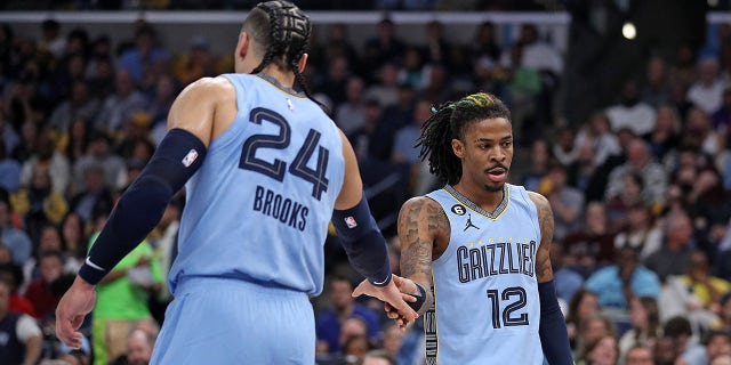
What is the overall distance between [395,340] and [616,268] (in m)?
3.02

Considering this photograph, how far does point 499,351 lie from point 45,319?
1315cm

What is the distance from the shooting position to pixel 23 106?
34.3m

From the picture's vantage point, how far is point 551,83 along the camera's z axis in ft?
107

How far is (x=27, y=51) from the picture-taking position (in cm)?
3622

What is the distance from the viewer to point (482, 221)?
435 inches

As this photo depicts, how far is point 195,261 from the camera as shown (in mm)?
8161

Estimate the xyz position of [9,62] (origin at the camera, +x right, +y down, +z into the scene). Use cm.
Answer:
(-550, -186, 3645)

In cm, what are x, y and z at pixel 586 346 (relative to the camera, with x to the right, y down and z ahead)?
(188, 140, 2008)

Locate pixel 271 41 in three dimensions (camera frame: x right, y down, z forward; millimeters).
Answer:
(-344, -515, 8608)

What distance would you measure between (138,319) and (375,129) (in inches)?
363

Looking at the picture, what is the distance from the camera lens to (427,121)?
11.8 metres

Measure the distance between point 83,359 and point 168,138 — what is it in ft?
34.0

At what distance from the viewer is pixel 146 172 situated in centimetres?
788

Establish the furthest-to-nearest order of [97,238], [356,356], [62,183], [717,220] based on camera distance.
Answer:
[62,183] → [717,220] → [356,356] → [97,238]

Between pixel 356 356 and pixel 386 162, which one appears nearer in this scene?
pixel 356 356

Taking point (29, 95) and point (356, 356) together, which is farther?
point (29, 95)

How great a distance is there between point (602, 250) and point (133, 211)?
1748 centimetres

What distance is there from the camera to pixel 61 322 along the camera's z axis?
8.17 meters

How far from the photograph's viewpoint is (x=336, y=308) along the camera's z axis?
22.6 metres

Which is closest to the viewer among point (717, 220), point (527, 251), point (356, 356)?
point (527, 251)

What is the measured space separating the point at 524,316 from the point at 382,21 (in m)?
23.5

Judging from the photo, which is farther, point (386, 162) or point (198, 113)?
point (386, 162)
